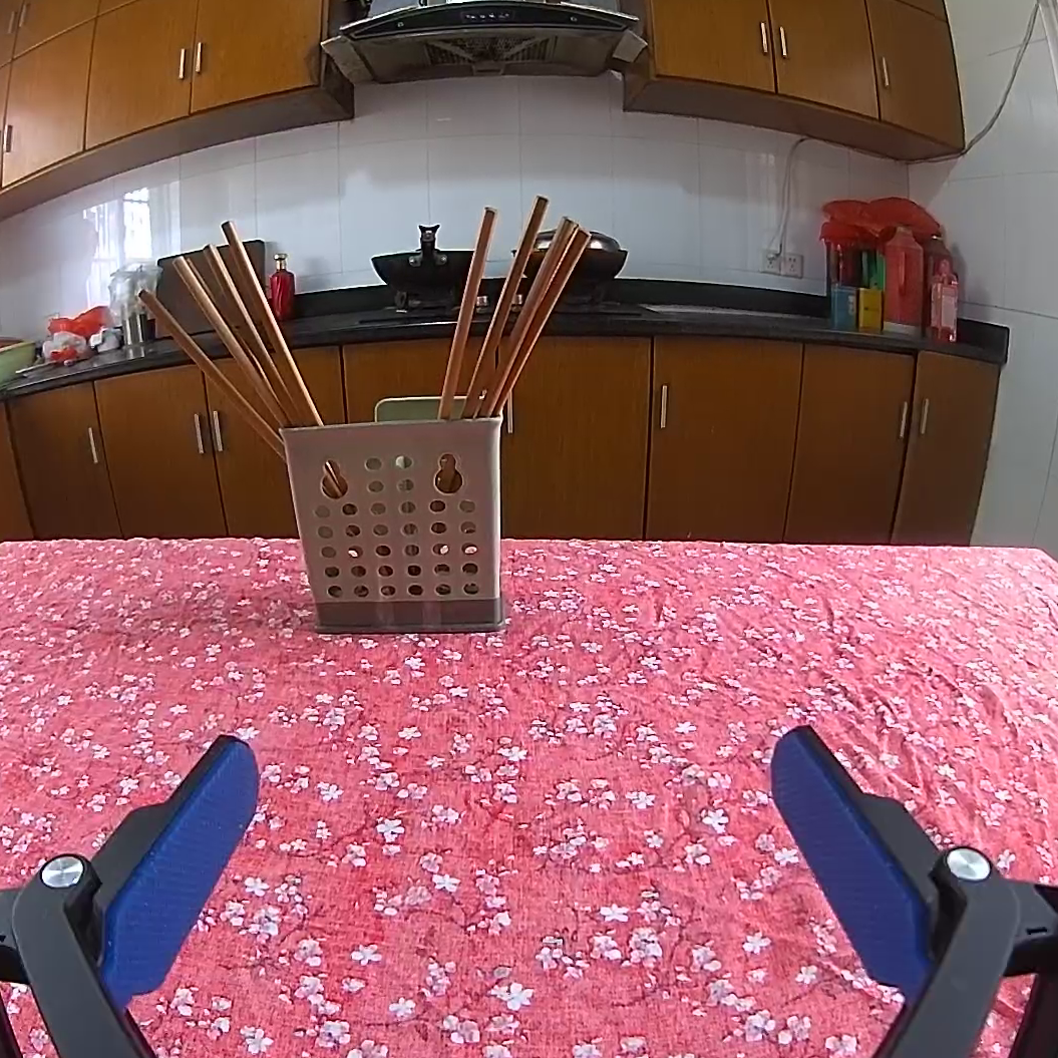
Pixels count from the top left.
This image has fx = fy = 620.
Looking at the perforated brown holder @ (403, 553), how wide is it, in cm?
13 centimeters.
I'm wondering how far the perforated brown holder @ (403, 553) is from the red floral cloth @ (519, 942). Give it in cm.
25 centimeters.
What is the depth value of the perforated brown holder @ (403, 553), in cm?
39 centimeters.
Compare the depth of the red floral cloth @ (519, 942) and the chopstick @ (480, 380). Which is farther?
The chopstick.
